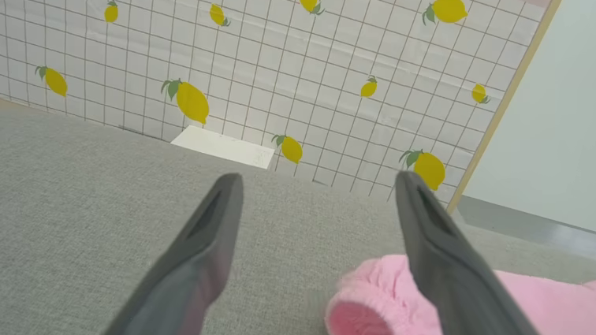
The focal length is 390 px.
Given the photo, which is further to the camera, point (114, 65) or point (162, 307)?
point (114, 65)

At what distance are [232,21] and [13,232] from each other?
2.164ft

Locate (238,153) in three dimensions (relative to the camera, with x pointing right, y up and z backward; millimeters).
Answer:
(-135, 35, -877)

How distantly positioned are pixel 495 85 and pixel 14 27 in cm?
110.3

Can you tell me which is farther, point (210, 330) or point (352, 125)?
point (352, 125)

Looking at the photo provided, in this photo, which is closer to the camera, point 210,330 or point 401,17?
point 210,330

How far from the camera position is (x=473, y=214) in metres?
1.13

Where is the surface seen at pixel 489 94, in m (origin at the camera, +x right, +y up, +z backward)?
(0.419, 0.162, -0.819)

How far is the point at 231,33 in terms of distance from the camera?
0.82m

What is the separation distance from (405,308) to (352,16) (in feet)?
2.28

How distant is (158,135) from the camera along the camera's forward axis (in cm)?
96.5

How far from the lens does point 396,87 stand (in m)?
0.84

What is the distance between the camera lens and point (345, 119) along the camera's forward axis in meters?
0.89

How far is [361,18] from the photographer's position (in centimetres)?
77.9

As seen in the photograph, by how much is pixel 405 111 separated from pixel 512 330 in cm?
83.9

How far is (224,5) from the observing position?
79.8cm

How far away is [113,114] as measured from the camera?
95.9 centimetres

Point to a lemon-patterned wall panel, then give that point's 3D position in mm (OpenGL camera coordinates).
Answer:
(242, 23), at (-118, 311, -811)
